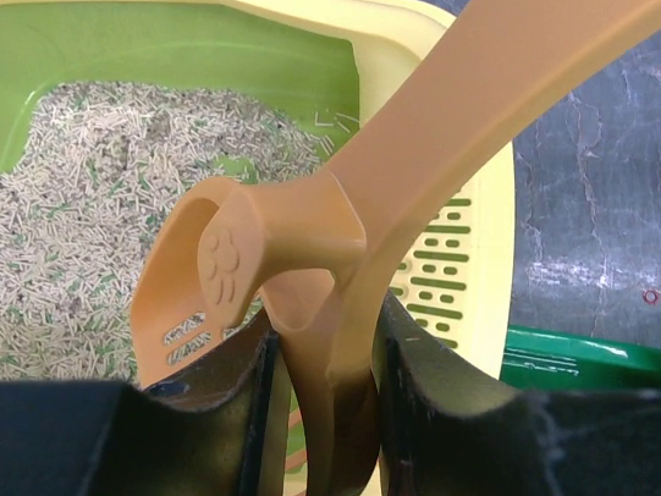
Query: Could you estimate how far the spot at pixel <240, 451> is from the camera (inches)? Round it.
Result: 3 inches
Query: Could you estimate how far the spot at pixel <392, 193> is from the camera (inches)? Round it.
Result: 3 inches
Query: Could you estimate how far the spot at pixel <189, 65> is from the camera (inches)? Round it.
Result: 13 inches
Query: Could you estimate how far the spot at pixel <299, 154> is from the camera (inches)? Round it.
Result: 13 inches
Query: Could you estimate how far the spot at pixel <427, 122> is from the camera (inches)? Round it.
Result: 3 inches
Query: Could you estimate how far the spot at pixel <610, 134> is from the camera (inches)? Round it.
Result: 12 inches
